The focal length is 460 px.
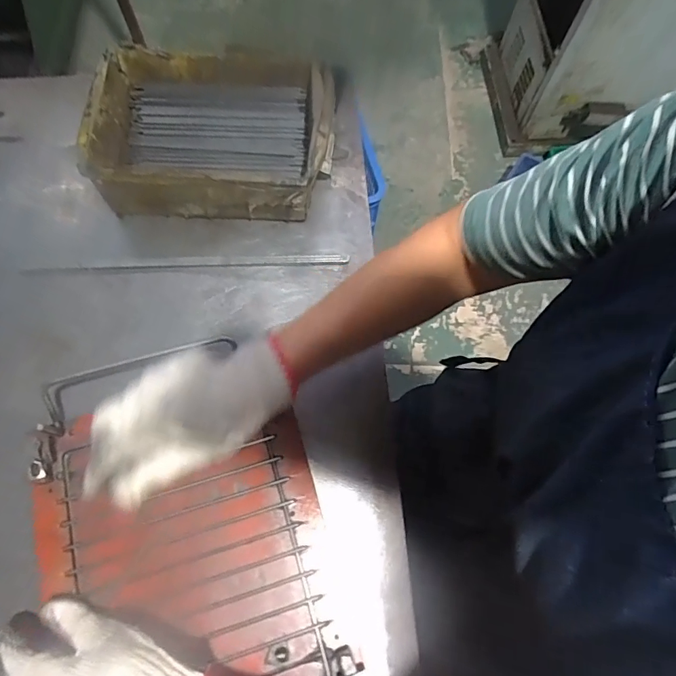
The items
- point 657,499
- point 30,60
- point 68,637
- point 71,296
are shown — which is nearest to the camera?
point 657,499

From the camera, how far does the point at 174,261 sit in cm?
49.7

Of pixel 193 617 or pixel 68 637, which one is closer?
pixel 68 637

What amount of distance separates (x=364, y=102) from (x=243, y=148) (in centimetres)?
98.5

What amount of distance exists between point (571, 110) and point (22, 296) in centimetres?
136.6

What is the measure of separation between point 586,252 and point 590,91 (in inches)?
46.70

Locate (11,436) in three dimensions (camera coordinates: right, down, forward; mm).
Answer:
(-317, 95, 434)

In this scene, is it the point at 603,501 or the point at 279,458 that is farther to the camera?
the point at 279,458

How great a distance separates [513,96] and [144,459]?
4.968ft

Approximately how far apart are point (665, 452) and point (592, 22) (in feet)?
4.006

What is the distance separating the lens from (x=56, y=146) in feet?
1.800

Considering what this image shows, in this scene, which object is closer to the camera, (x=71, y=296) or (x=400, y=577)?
(x=400, y=577)

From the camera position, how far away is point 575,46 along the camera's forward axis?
1118 mm

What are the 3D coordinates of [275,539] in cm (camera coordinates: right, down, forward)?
(-5.6, 17.8, 40.2)

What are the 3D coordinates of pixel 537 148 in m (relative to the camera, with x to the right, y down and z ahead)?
(0.592, -0.565, 1.381)

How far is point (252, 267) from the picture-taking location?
504 mm

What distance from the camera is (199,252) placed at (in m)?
0.506

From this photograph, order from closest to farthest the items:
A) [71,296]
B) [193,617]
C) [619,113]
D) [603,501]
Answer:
[603,501] → [193,617] → [71,296] → [619,113]

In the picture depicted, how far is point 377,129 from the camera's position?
1432 millimetres

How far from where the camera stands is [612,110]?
1240 mm

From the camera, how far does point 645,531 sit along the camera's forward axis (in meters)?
0.226

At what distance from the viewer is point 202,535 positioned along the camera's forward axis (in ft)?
1.310

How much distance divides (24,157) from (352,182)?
1.318 feet
